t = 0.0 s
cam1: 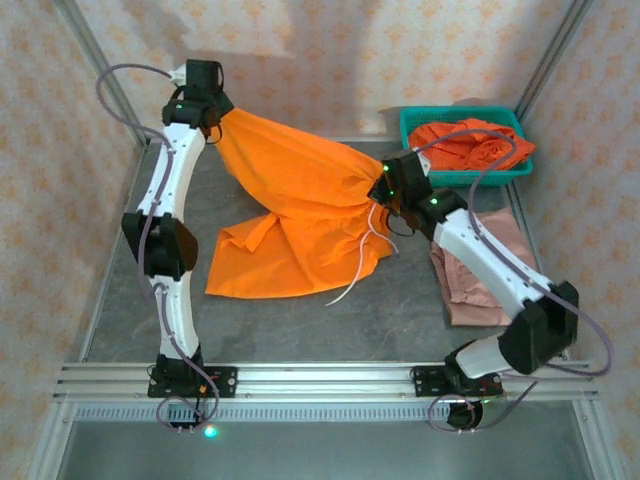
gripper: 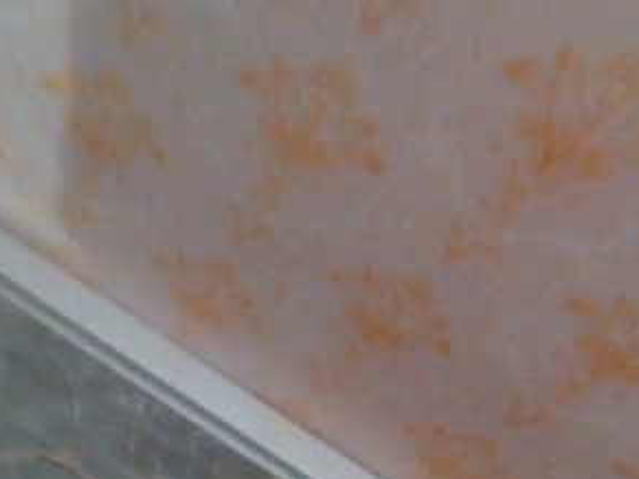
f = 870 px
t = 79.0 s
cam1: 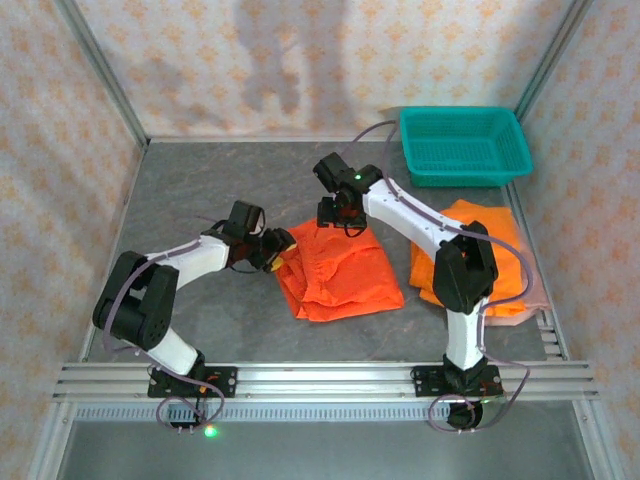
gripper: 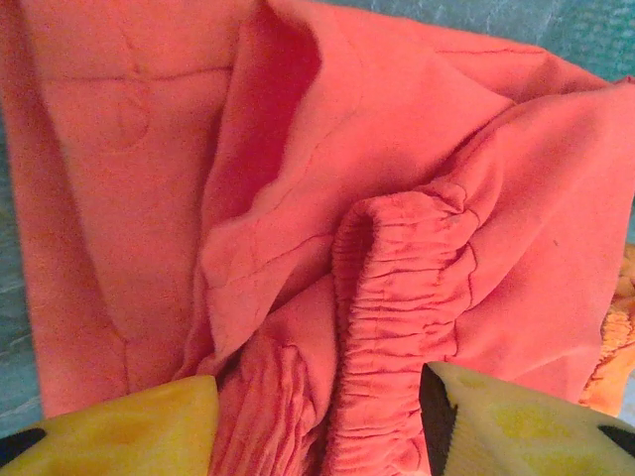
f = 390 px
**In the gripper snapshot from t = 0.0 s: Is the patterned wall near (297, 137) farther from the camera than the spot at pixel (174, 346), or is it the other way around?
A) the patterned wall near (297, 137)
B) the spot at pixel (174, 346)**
B) the spot at pixel (174, 346)

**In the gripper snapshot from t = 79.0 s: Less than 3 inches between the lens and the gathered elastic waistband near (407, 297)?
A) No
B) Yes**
A) No

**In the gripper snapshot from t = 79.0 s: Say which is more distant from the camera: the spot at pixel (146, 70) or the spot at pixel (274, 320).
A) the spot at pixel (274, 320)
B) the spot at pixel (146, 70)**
A) the spot at pixel (274, 320)

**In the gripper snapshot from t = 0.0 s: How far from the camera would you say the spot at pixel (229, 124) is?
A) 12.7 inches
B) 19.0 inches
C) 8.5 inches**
A) 12.7 inches

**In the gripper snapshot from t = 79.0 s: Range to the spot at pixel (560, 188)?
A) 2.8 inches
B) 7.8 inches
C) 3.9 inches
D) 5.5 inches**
D) 5.5 inches

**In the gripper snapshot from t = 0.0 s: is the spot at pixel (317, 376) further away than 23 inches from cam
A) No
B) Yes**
A) No

